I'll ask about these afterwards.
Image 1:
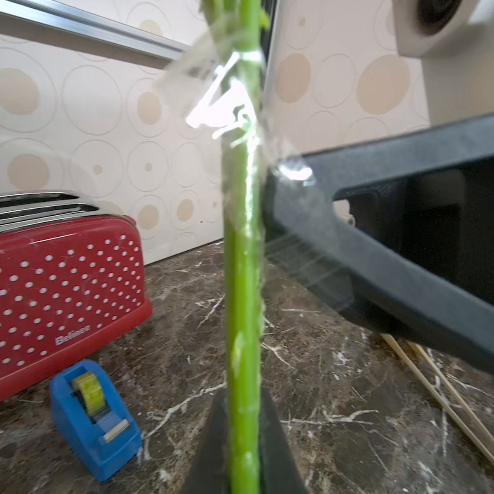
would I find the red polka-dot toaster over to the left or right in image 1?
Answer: left
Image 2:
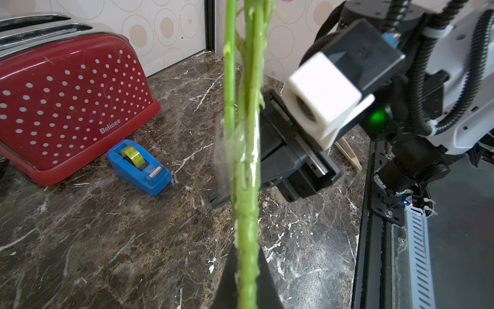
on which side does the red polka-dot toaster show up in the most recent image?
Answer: left
